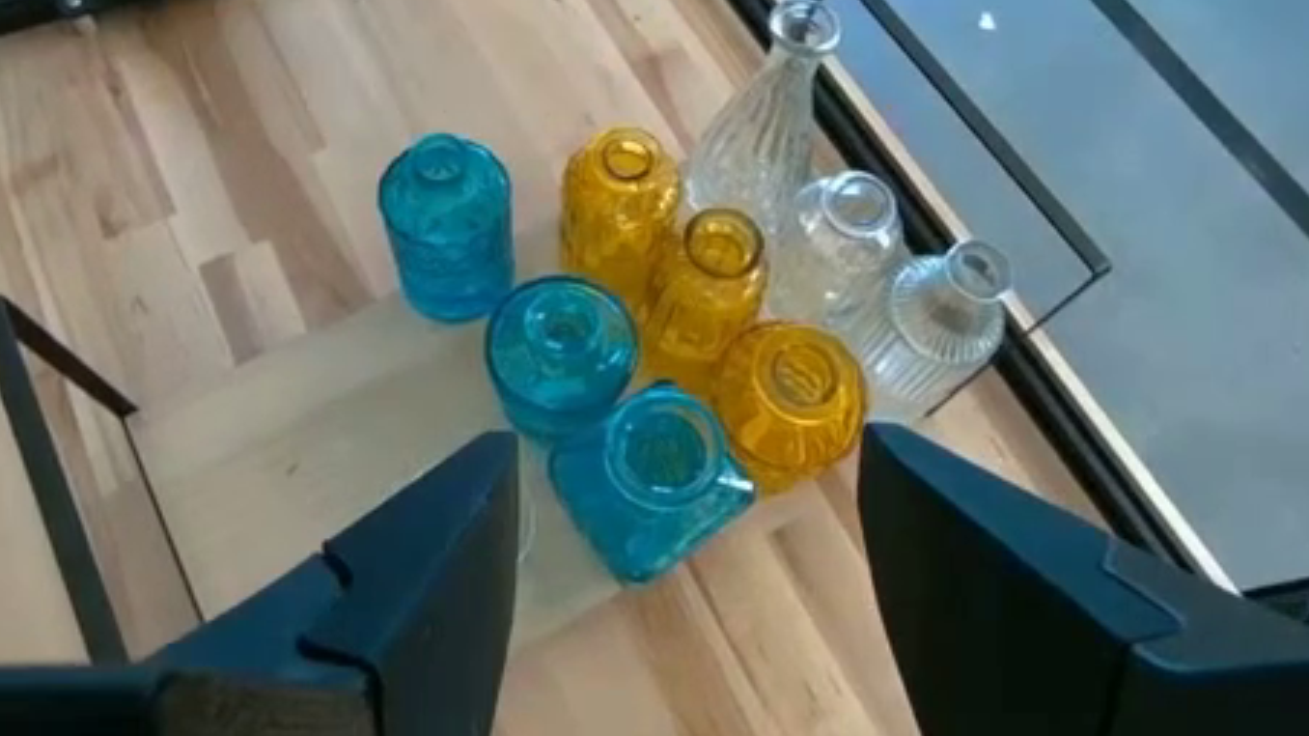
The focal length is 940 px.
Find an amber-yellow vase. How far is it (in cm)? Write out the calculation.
Pixel: (789, 383)
Edges: (756, 329), (824, 467)
Size in pixels = √((824 - 756)² + (467 - 329)²) = 154 px
True size ≈ 6.7 cm
Distance from the camera = focal length · true size / size in pixels = 940 · 6.7 / 154 = 40.9 cm
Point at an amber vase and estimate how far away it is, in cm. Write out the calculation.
Pixel: (705, 297)
Edges: (651, 276), (754, 317)
Size in pixels = √((754 - 651)² + (317 - 276)²) = 111 px
True size ≈ 5.2 cm
Distance from the camera = focal length · true size / size in pixels = 940 · 5.2 / 111 = 44.0 cm
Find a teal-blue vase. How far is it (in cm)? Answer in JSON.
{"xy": [464, 262], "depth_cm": 42.9}
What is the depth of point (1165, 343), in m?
1.57
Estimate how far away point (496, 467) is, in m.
0.09
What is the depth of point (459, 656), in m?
0.08
